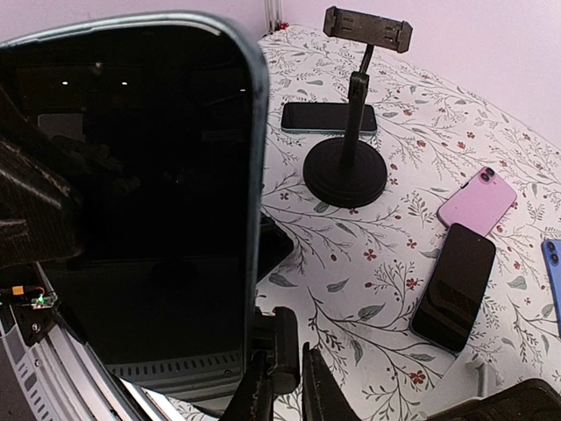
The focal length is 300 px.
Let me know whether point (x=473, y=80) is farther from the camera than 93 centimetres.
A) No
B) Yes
A
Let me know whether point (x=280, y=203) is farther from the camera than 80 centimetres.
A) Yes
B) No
B
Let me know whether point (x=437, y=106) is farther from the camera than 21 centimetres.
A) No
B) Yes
B
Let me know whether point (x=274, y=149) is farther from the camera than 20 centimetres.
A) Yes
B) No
A
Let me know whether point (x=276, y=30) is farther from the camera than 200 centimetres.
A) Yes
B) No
B
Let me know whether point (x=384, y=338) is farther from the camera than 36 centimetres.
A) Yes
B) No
B
